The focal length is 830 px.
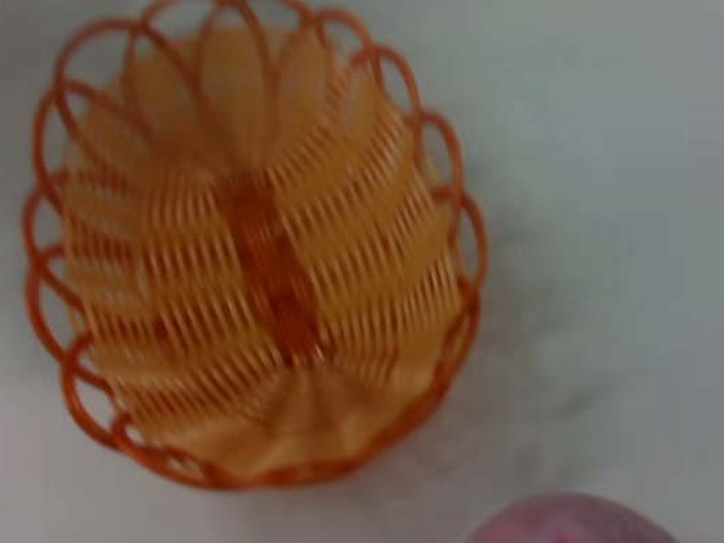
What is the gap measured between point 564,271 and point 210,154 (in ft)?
0.428

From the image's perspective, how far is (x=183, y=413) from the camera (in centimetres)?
25.1

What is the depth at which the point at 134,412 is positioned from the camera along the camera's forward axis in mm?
247

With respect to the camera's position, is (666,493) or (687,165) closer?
(666,493)

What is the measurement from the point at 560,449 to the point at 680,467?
0.033 meters

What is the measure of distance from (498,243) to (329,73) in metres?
0.090

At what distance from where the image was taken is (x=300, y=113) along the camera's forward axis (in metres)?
0.304

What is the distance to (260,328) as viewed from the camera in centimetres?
27.0

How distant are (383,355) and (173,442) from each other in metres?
0.067

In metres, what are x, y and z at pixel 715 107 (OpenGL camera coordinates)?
(0.125, 0.058, -0.292)

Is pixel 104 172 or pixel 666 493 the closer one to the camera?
pixel 666 493

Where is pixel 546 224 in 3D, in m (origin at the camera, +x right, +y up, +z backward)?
(0.062, 0.016, -0.278)

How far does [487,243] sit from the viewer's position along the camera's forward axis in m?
0.277

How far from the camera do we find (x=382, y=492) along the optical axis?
0.796 feet

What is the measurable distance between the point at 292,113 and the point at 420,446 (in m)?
0.130

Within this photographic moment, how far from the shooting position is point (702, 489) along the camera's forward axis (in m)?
0.230

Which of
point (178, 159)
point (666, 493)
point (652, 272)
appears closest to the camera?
point (666, 493)

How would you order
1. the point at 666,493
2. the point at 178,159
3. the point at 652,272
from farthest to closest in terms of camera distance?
1. the point at 178,159
2. the point at 652,272
3. the point at 666,493

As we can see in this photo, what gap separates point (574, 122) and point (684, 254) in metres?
0.064

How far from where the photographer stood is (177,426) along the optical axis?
0.813 ft

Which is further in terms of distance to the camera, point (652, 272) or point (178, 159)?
point (178, 159)

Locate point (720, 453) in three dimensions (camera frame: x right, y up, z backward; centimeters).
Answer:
(10.1, -5.2, -23.3)

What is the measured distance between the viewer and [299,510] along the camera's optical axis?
0.244m
